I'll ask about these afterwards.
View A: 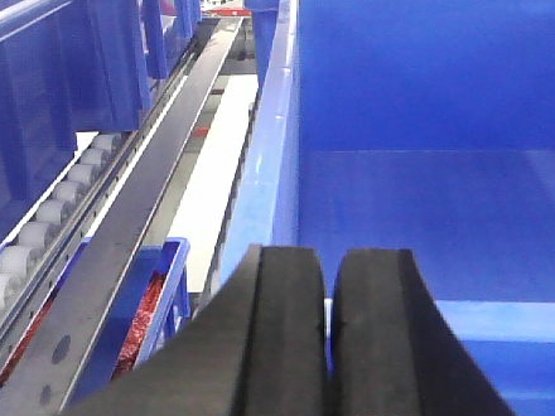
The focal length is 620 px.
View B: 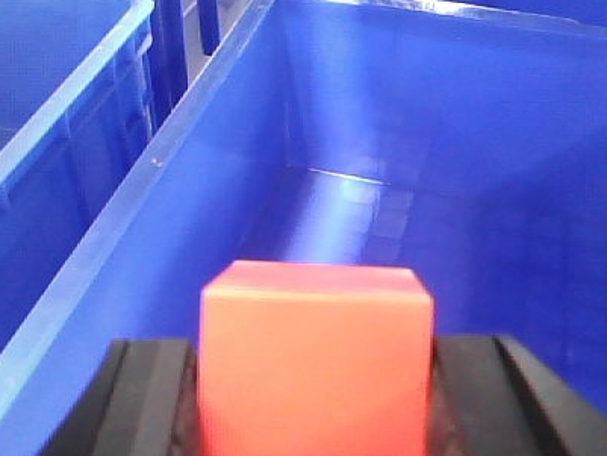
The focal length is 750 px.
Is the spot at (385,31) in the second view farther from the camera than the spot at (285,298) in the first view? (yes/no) Yes.
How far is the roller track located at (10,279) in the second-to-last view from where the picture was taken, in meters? ~0.495 m.
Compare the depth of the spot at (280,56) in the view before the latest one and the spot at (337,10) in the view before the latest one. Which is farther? The spot at (337,10) in the view before the latest one.
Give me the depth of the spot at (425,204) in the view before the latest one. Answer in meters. ~0.525 m.
